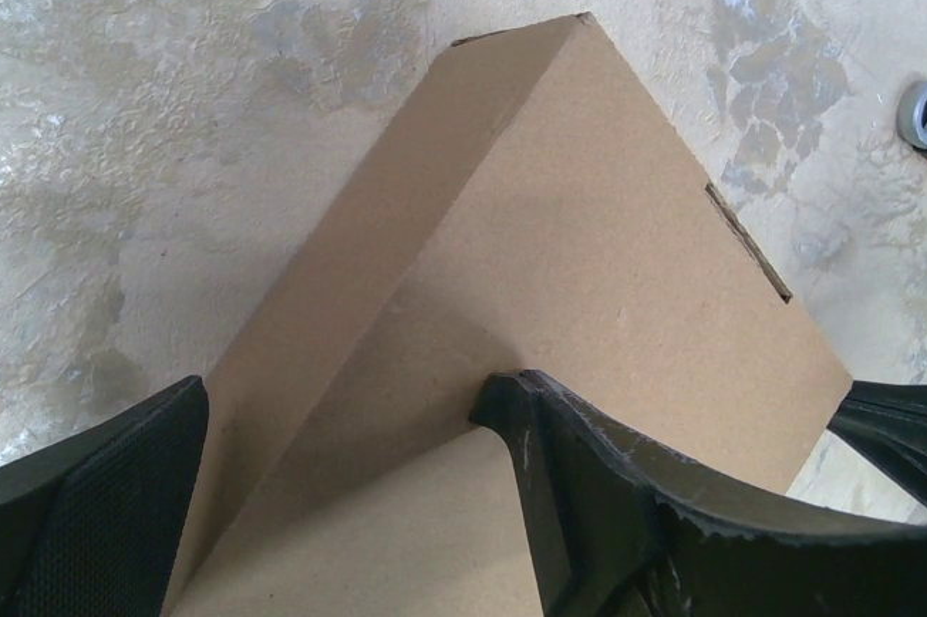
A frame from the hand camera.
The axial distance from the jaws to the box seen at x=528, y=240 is 0.021 m.
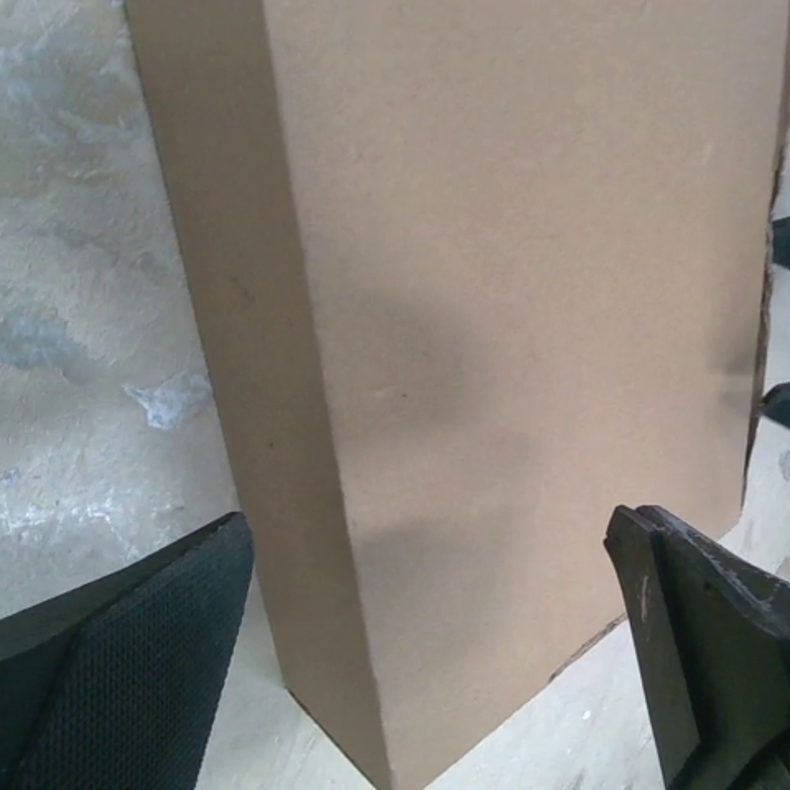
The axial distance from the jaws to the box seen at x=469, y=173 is 0.053 m.
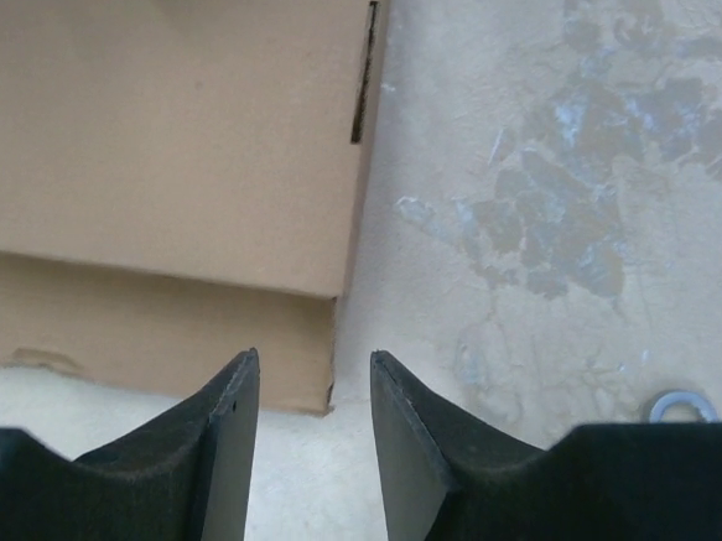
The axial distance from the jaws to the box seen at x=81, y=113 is 0.112 m.
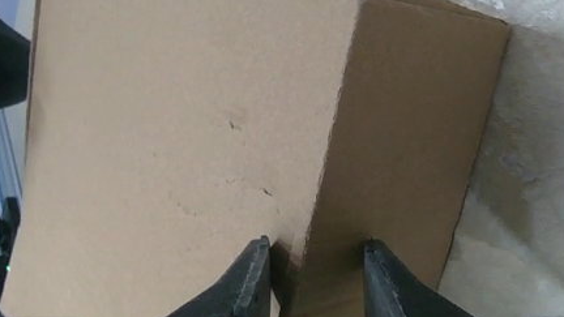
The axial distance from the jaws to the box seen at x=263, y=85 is 0.029 m.
